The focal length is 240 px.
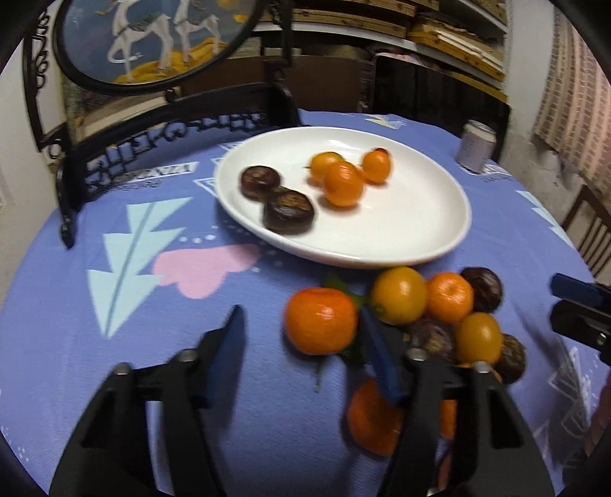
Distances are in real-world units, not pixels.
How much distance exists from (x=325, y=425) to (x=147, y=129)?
1.195 ft

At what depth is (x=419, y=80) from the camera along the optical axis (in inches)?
29.86

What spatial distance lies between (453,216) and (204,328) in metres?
0.23

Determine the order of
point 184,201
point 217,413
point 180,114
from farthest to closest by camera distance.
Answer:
point 180,114, point 184,201, point 217,413

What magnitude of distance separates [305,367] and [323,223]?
118mm

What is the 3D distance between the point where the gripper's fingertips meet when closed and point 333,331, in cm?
2.6

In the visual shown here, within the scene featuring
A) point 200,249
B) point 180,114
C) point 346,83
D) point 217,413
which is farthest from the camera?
point 346,83

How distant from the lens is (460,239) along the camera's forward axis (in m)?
0.15

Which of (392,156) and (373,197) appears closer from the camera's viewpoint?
(373,197)

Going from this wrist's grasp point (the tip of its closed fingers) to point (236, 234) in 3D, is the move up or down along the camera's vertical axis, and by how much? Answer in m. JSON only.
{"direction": "up", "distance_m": 0.047}

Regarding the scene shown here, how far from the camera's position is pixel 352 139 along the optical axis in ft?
0.99

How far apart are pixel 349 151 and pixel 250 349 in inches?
10.76

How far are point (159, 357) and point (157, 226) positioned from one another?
13.1cm

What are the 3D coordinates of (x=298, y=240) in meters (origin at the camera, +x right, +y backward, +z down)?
(-0.003, -0.178, -0.007)

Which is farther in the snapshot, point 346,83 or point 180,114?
point 346,83

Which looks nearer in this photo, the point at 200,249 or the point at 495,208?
the point at 200,249

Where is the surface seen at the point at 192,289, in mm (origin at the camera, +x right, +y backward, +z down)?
(-79, -154, 29)

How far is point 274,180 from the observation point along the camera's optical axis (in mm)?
208

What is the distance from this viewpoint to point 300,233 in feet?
0.60

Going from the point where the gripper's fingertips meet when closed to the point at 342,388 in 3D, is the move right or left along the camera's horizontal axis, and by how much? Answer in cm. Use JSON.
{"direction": "right", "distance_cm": 2.2}

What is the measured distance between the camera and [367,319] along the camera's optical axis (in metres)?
0.10

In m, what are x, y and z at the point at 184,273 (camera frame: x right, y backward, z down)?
(-0.091, -0.163, 0.018)

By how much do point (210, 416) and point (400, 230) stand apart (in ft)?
0.67

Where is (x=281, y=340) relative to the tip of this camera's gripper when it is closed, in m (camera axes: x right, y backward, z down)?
(-0.012, -0.003, 0.020)

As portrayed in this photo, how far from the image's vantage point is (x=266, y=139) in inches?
10.68

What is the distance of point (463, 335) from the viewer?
0.11 m

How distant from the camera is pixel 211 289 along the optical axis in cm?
15.5
